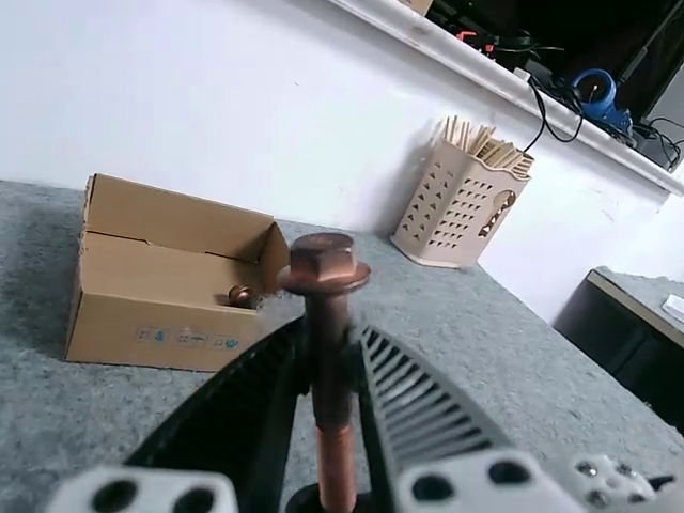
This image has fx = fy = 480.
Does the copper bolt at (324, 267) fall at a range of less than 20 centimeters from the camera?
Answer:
Yes.
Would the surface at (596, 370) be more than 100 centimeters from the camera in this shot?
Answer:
No.
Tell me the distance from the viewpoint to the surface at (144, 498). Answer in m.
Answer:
Estimated at 0.071 meters.
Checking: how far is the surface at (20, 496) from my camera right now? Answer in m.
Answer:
Looks like 0.200 meters.
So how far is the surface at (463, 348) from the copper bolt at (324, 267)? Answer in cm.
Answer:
Estimated: 41.8 centimeters.
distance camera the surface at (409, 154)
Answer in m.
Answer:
0.659 meters, roughly.
